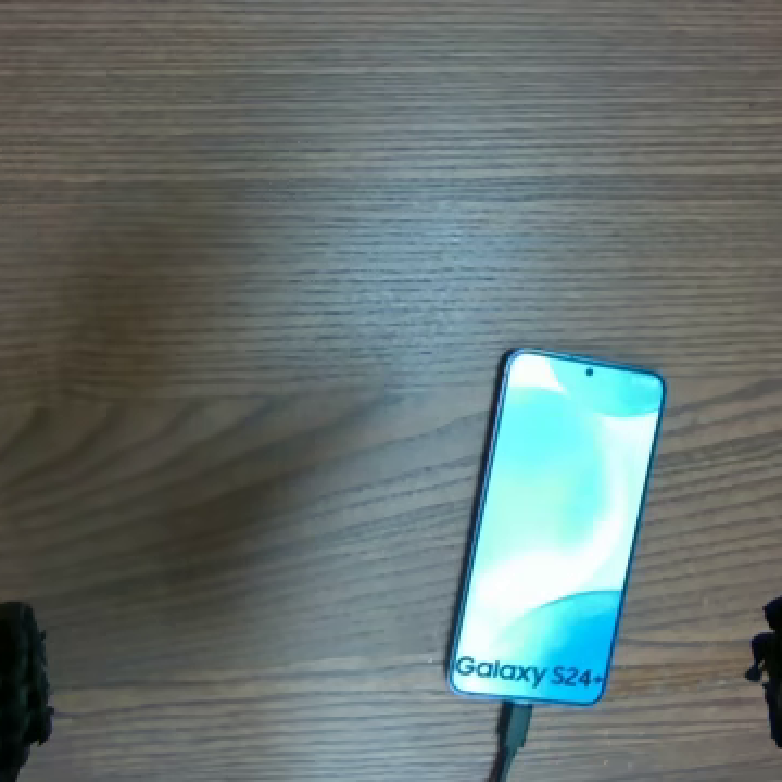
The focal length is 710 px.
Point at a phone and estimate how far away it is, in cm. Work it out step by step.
Position in the image: (581, 405)
Edges: (524, 699), (588, 360)
Apparent span = √((588 - 524)² + (699 - 360)²) = 345 px
Actual span ≈ 15.7 cm
Depth = focal length · actual span / apparent span = 710 · 15.7 / 345 = 32.3 cm
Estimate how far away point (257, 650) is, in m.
0.311
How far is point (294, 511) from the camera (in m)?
0.307
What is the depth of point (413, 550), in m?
0.316
